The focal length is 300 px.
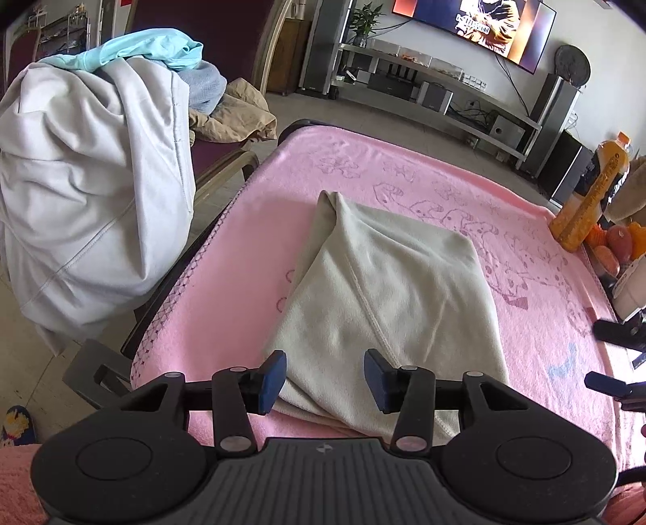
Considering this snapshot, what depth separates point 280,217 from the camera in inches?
12.73

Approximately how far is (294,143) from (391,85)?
6.341 feet

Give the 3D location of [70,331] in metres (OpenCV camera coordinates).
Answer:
(-0.240, 0.044, 0.202)

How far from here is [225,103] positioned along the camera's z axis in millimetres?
343

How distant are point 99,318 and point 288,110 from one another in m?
1.86

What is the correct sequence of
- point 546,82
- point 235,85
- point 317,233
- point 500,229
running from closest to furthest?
1. point 317,233
2. point 235,85
3. point 500,229
4. point 546,82

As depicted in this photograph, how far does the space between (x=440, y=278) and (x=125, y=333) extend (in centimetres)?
28.9

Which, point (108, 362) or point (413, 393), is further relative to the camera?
point (108, 362)

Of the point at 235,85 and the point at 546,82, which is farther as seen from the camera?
the point at 546,82

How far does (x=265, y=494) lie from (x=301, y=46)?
2388 millimetres

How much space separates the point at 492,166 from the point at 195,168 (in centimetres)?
219.7

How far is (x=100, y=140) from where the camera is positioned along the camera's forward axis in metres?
0.16

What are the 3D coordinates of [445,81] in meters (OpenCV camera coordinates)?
(0.850, -1.450, 1.661)

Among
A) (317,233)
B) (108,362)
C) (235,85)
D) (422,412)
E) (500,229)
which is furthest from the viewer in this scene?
(500,229)

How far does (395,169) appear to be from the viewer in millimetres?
480

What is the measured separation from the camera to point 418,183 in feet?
1.54

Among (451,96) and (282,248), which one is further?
(451,96)

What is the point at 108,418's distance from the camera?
59 millimetres

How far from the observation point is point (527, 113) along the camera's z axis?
1.70 meters

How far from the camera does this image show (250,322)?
230mm

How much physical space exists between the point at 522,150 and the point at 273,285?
2428 millimetres

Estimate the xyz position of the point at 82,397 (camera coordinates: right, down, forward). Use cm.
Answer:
(-18.2, 8.5, 15.6)

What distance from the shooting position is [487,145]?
196.2cm
